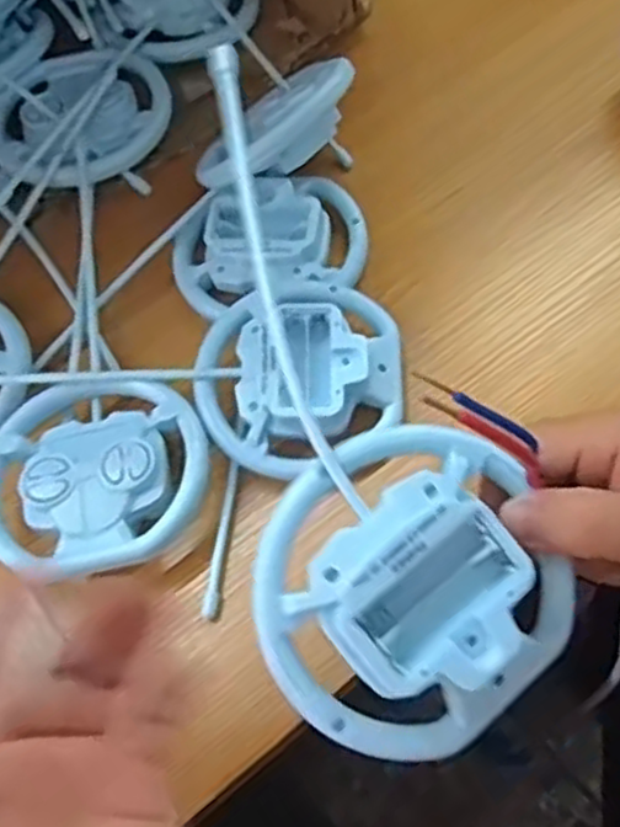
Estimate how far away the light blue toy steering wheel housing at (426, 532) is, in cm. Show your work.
Opposite edges: (209, 54), (526, 691)
Real size ≈ 23.0 cm
Size in pixels = √((526 - 209)² + (691 - 54)²) = 712 px
Focal length ≈ 860 px
Depth = focal length · real size / size in pixels = 860 · 23.0 / 712 = 27.8 cm
